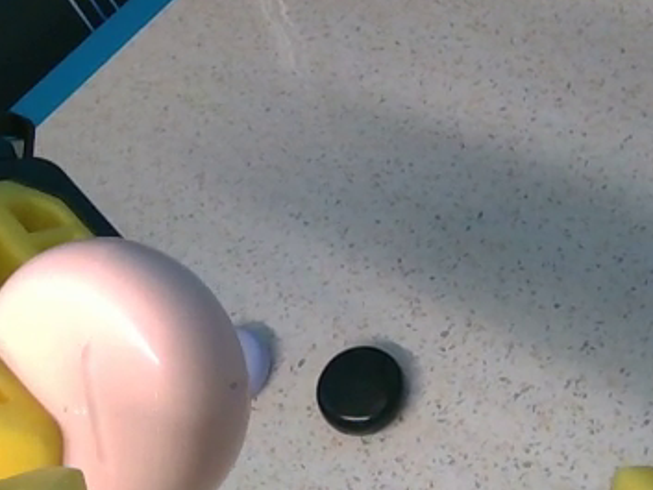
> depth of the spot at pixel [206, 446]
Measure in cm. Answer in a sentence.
That's 11.2 centimeters.
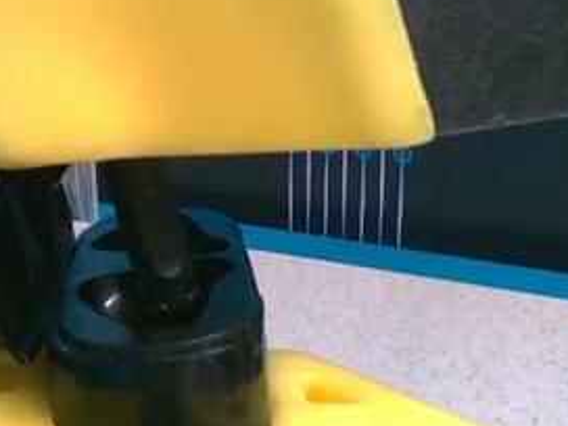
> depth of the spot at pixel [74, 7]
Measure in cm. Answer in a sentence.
That's 5.9 centimeters.
